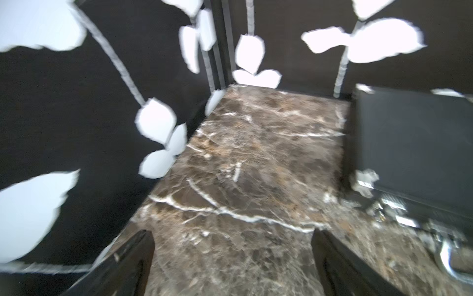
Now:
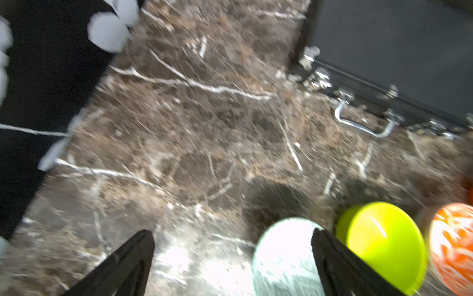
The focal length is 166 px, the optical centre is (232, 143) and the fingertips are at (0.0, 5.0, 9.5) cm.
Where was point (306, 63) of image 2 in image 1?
[363, 189]
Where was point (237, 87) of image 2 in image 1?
[275, 215]
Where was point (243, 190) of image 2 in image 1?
out of view
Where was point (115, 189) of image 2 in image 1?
out of view
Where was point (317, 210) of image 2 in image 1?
out of view
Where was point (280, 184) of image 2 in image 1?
out of view
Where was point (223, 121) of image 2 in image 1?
[260, 267]
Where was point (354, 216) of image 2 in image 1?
out of view
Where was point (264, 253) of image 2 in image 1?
out of view
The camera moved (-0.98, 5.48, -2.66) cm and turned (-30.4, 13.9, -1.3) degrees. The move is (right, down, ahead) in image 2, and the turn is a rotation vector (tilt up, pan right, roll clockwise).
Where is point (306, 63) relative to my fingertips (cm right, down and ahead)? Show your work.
Match in image 1: (363, 189)
Lens distortion: small, but non-square pixels can throw off triangulation
Depth ≈ 25.8 cm
Right of the camera ≈ 11.5 cm
Down from the camera ≈ -11.7 cm
Offset = (right, down, depth) - fingertips = (11.5, -11.7, 25.8) - (0.0, 5.0, 9.5) = (11.5, -16.7, 16.3) cm
If I closed now, would that point be between the fingertips? no
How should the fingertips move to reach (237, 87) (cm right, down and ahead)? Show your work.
Match in image 1: (275, 215)
Lens distortion: small, but non-square pixels can throw off triangulation
Depth ≈ 29.9 cm
Right of the camera ≈ 0.9 cm
Down from the camera ≈ -9.5 cm
Offset = (right, down, depth) - fingertips = (0.9, -9.5, 29.9) - (0.0, 5.0, 9.5) = (0.9, -14.5, 20.4) cm
If I closed now, would that point be between the fingertips? no
